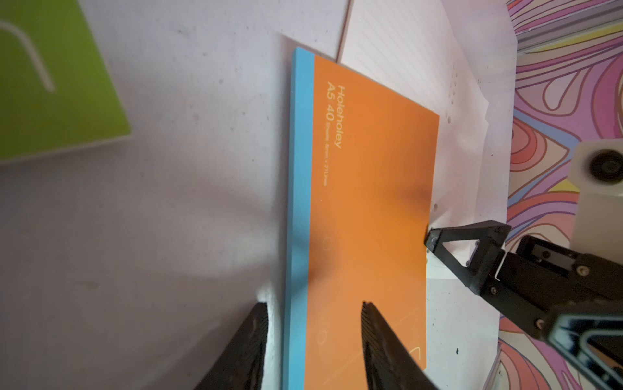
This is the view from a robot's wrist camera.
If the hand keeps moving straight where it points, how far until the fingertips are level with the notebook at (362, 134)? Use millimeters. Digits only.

67

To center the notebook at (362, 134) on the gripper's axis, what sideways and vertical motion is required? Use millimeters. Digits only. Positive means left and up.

(-29, +58)

